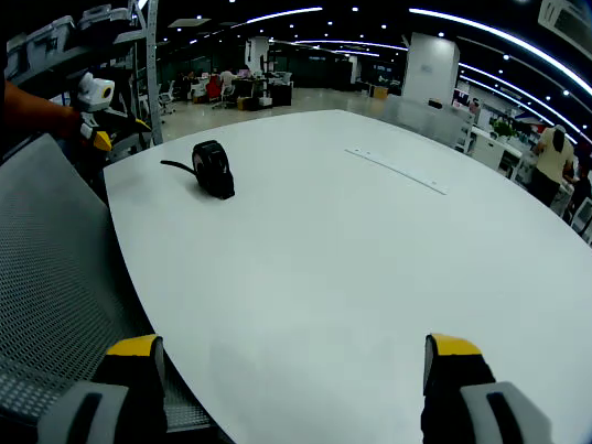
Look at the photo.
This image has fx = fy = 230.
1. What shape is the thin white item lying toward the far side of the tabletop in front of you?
Long, straight and narrow
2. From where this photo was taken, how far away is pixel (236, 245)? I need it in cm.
30.0
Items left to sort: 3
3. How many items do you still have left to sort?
I have 3 items left to sort.
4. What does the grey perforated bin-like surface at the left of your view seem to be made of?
It seems to be made of metal mesh.
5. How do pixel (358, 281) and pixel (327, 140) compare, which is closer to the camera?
pixel (358, 281)
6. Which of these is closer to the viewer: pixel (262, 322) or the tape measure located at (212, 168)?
pixel (262, 322)
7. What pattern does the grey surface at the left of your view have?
It has a mesh pattern of many small holes.
